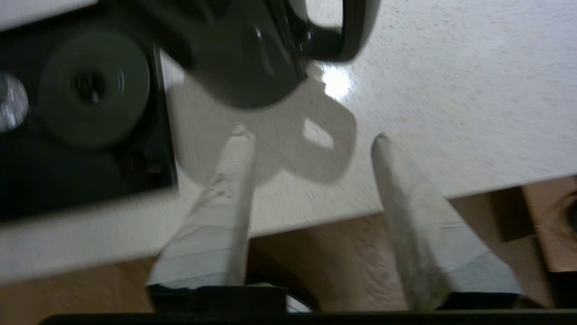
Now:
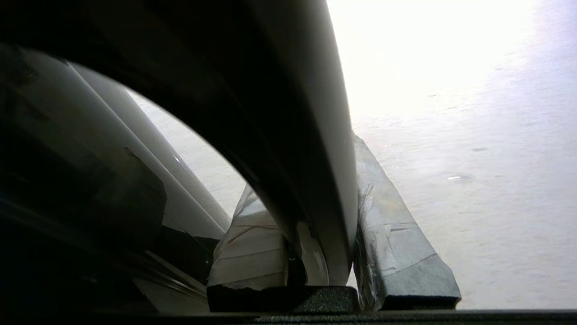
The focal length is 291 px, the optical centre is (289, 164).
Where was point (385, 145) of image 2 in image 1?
out of view
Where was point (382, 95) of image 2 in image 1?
out of view
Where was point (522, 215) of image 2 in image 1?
[555, 21]
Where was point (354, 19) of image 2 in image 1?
out of view
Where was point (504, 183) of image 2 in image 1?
out of view
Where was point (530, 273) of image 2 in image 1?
[542, 74]
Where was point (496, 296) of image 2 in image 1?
[500, 93]
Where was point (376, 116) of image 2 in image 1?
out of view
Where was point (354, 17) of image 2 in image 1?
out of view
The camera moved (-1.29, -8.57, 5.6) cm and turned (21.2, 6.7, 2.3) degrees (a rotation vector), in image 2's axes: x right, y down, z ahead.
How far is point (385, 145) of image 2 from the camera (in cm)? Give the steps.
Match in image 1: out of view, so can't triangulate
Estimated depth ≈ 33.3 cm
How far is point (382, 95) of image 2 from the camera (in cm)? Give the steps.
Match in image 1: out of view, so can't triangulate
Estimated depth ≈ 36.5 cm
